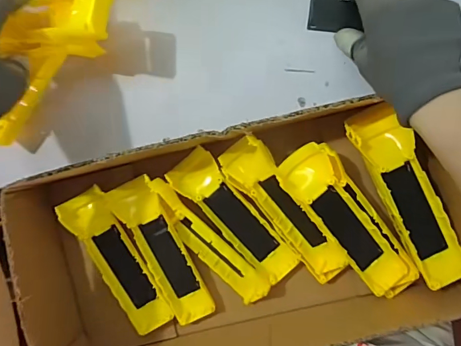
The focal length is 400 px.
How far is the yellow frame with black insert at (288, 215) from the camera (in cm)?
40.7
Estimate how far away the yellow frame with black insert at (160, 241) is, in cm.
42.8
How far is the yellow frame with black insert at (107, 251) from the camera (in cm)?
43.0
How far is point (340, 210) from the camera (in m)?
0.384
